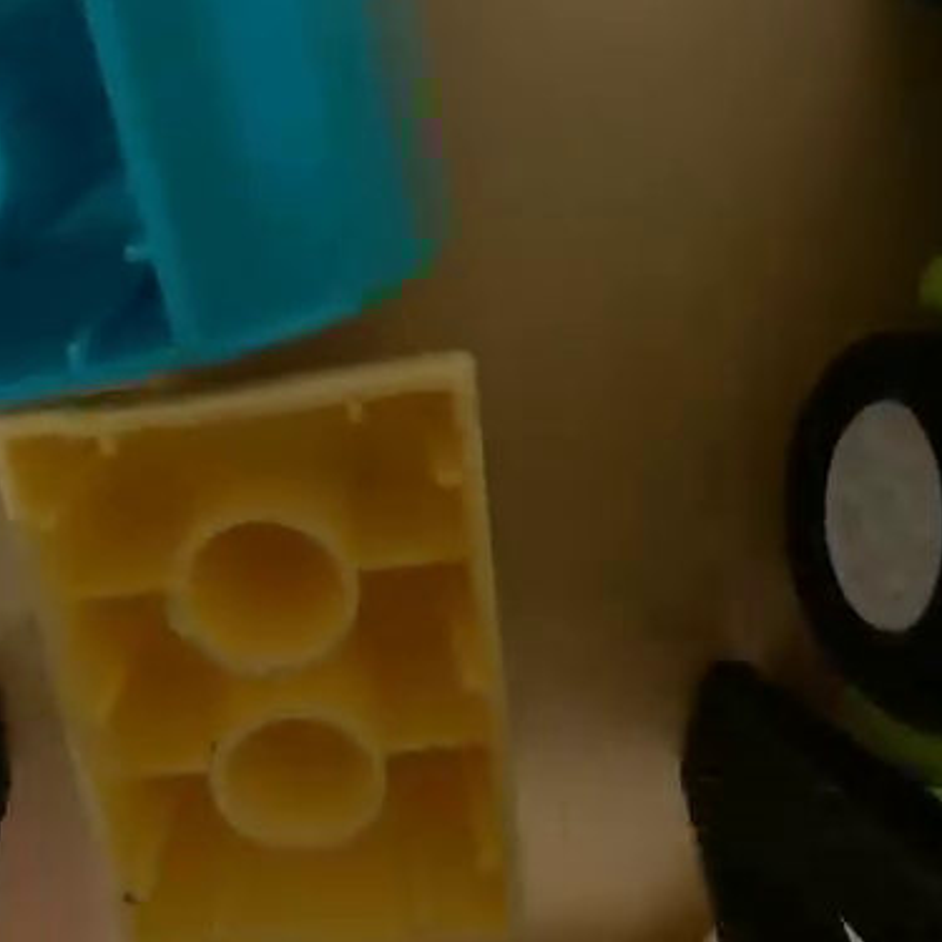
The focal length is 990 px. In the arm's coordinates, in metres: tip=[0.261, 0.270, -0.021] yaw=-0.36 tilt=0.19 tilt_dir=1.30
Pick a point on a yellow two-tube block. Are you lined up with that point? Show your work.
Yellow two-tube block: pixel (272, 674)
Going straight down, the gripper lands at: (348, 724)
Gap right in the picture ≈ -0.005 m
Gap up in the picture ≈ 0.016 m
Picture right, in the arm's axes = (cos(yaw), sin(yaw)) = (cos(-0.36), sin(-0.36)) = (0.936, -0.352)
Picture up, in the arm's axes = (-sin(yaw), cos(yaw)) = (0.352, 0.936)
Move = gap right × picture right + gap up × picture up = -0.005 × (0.936, -0.352) + 0.016 × (0.352, 0.936) = (0.001, 0.017) m
New position = tip + move = (0.261, 0.270) + (0.001, 0.017) = (0.262, 0.287) m
Distance to move = √(0.001² + 0.017²) = 0.017 m
Lined up (within 0.02 m)? 0.017 < 0.02, so yes
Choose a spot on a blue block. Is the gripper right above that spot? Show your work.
Blue block: pixel (244, 81)
Going straight down, the gripper lands at: (348, 724)
Gap right in the picture ≈ -0.005 m
Gap up in the picture ≈ 0.059 m
Picture right, in the arm's axes = (cos(yaw), sin(yaw)) = (cos(-0.36), sin(-0.36)) = (0.936, -0.352)
Picture up, in the arm's axes = (-sin(yaw), cos(yaw)) = (0.352, 0.936)
Move = gap right × picture right + gap up × picture up = -0.005 × (0.936, -0.352) + 0.059 × (0.352, 0.936) = (0.016, 0.057) m
New position = tip + move = (0.261, 0.270) + (0.016, 0.057) = (0.277, 0.327) m
Distance to move = √(0.016² + 0.057²) = 0.059 m
Lined up (within 0.02 m)? 0.059 ≥ 0.02, so no
